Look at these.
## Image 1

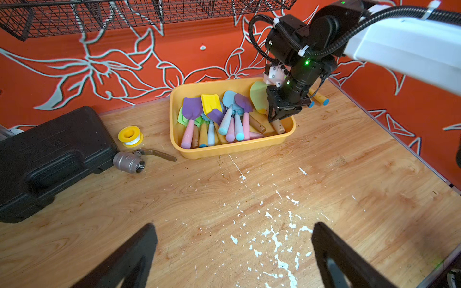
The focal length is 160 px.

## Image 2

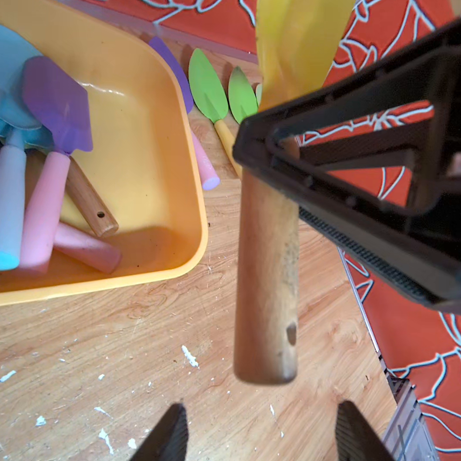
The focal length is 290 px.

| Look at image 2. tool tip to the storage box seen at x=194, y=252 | 211 mm |
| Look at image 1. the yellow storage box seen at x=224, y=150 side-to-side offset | Left 23 mm |
